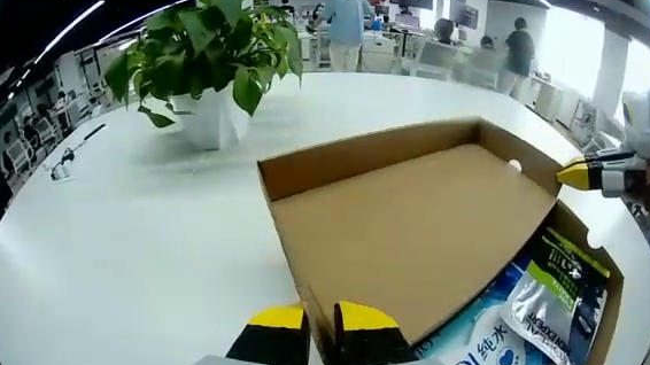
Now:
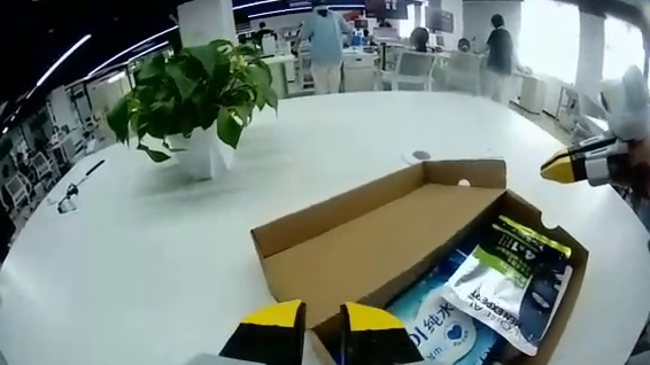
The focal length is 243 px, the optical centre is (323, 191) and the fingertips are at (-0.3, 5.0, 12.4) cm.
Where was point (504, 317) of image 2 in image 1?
[556, 343]
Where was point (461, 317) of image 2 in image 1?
[514, 341]
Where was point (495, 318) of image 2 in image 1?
[549, 344]
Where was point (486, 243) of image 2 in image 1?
[539, 258]
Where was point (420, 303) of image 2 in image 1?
[474, 324]
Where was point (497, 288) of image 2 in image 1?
[550, 310]
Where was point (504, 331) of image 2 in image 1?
[557, 358]
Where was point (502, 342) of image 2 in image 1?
out of view
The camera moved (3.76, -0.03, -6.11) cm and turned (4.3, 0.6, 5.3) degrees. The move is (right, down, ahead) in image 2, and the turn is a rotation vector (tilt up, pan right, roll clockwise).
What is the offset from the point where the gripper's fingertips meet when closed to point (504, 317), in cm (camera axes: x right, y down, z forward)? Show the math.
Match in image 1: (556, 343)
Lens distortion: too large to triangulate
Depth by eye ≈ 14.7 cm
Right of the camera ≈ 15.9 cm
Down from the camera ≈ 11.2 cm
From the fingertips = (right, down, depth) − fingertips = (15.9, 11.2, 14.7) − (-0.3, 5.0, 12.4) = (16.2, 6.2, 2.3) cm
If I closed now, would that point be between the fingertips? no
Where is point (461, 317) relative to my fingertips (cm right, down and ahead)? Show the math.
Match in image 1: (514, 341)
Lens distortion: too large to triangulate
Depth by eye ≈ 17.6 cm
Right of the camera ≈ 12.8 cm
Down from the camera ≈ 11.7 cm
From the fingertips = (right, down, depth) − fingertips = (12.8, 11.7, 17.6) − (-0.3, 5.0, 12.4) = (13.1, 6.7, 5.2) cm
If I closed now, would that point be between the fingertips? no
